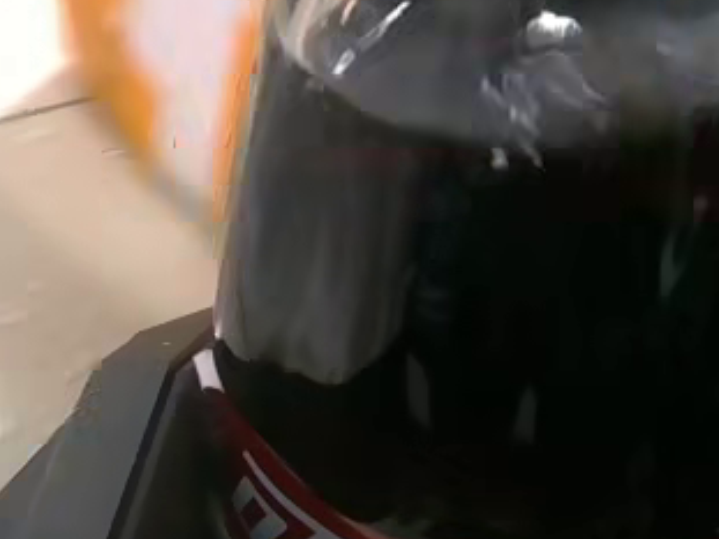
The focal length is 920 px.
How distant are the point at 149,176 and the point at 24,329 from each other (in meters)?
0.064

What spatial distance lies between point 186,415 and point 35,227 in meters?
0.185

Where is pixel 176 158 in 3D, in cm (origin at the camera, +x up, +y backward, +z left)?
(2.9, -24.0, 4.7)

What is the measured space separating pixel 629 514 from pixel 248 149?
0.038 m

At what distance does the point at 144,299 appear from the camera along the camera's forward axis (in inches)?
9.29

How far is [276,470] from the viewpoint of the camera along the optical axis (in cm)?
6.9

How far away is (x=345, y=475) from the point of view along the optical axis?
65 mm

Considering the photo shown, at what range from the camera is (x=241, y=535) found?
7.5cm

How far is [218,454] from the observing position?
2.99 inches

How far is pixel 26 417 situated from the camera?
204mm

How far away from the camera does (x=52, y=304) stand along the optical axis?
0.229 meters

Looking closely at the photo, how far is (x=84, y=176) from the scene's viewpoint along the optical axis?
261 mm

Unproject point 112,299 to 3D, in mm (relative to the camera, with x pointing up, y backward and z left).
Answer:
(-8, -234, 62)

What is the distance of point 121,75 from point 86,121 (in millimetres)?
37

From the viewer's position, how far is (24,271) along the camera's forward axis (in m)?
0.234

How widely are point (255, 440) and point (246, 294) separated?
11 millimetres

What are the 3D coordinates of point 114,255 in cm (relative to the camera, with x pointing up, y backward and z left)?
(0.4, -24.4, 6.4)
